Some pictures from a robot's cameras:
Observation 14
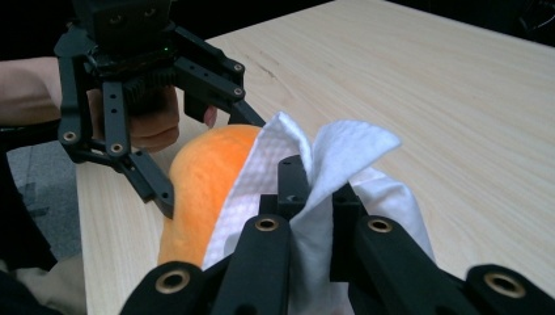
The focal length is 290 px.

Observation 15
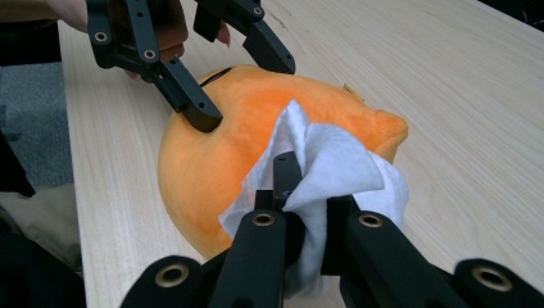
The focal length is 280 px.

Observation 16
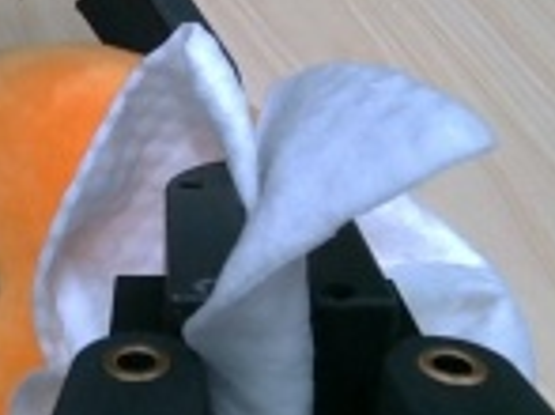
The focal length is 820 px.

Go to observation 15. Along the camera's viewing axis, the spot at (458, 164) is 238 millimeters out.
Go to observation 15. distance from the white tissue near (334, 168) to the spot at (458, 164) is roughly 212 millimeters
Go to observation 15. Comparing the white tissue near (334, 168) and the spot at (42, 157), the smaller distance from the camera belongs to the white tissue near (334, 168).
